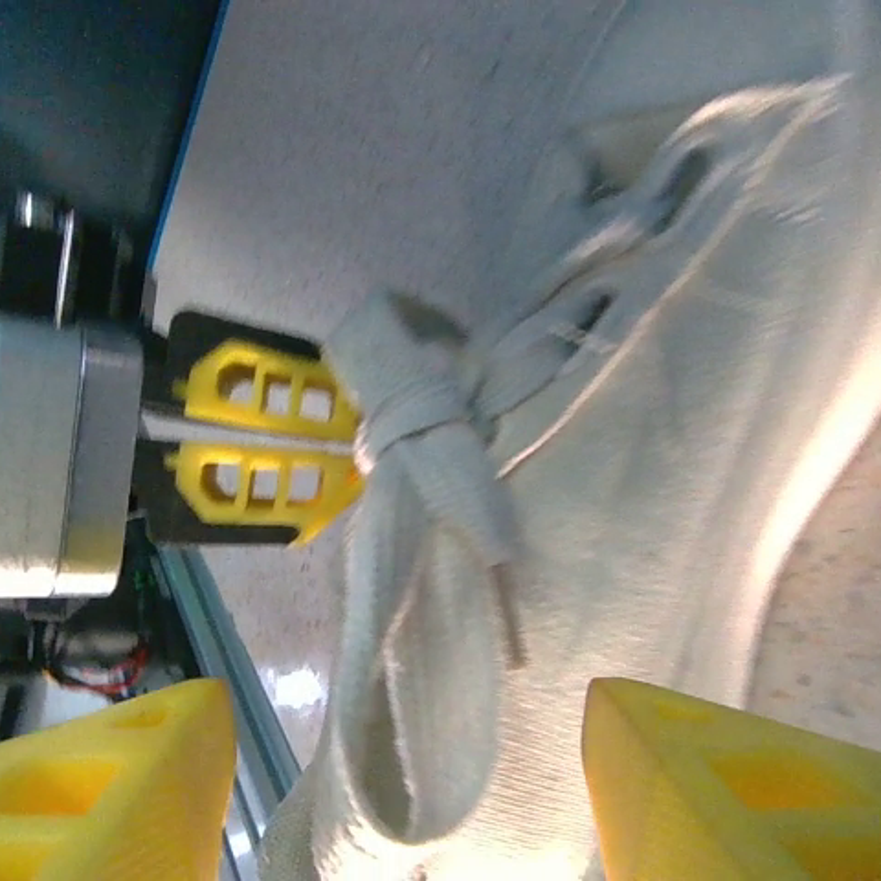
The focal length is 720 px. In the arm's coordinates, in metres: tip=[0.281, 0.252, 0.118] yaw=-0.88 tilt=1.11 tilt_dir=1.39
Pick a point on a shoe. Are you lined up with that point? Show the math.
Shoe: at (601, 467)
Where the gripper would land if lowered vertically: (800, 690)
Gap right in the image ≈ -0.002 m
Gap up in the image ≈ 0.042 m
Image right, in the arm's axes = (cos(yaw), sin(yaw)) = (cos(-0.88), sin(-0.88)) = (0.637, -0.771)
Image up, in the arm's axes = (-sin(yaw), cos(yaw)) = (0.771, 0.637)
Move = gap right · image right + gap up · image up = -0.002 · (0.637, -0.771) + 0.042 · (0.771, 0.637) = (0.031, 0.028) m
New position = tip + move = (0.281, 0.252) + (0.031, 0.028) = (0.312, 0.280) m
Length of the move = √(0.031² + 0.028²) = 0.042 m
Lined up (within 0.02 m)? 0.042 ≥ 0.02, so no
